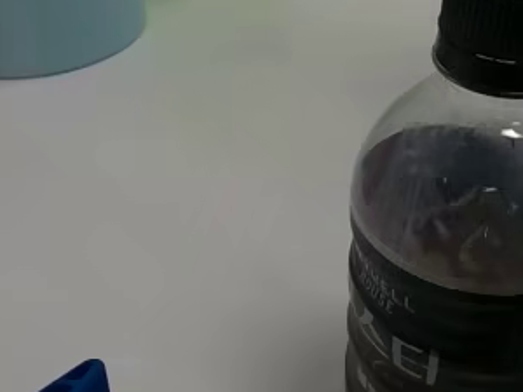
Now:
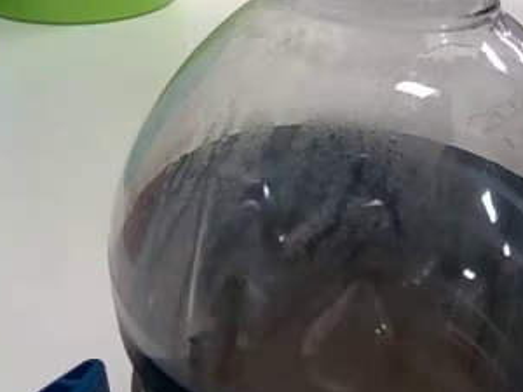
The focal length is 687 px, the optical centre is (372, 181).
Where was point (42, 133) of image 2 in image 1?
[202, 89]
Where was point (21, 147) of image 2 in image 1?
[189, 101]
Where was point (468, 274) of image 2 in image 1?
out of view
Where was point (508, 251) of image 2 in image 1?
out of view
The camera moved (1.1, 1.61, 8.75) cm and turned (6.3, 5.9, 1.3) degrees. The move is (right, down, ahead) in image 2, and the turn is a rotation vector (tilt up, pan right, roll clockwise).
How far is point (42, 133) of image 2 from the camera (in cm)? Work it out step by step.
Same point in image 1: (202, 89)
Lens distortion: small
Corrected for the turn = (202, 89) rotated by (-6.3, -5.9, -1.3) degrees = (125, 168)
Parallax in x = 125 − 42 = 83 px
Pixels from centre = 125 − 372 = -247 px
Depth = (focal length × move right − pixels from centre × move ahead) / parallax = (687 × 1.1 − (-247) × 8.75) / 83 = (755.7 − (-2161.25)) / 83 = 2916.95 / 83 = 35.1 cm
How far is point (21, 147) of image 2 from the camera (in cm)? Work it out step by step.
Same point in image 1: (189, 101)
Lens distortion: small
Corrected for the turn = (189, 101) rotated by (-6.3, -5.9, -1.3) degrees = (111, 181)
Parallax in x = 111 − 21 = 90 px
Pixels from centre = 111 − 372 = -261 px
Depth = (focal length × move right − pixels from centre × move ahead) / parallax = (687 × 1.1 − (-261) × 8.75) / 90 = (755.7 − (-2283.75)) / 90 = 3039.45 / 90 = 33.8 cm
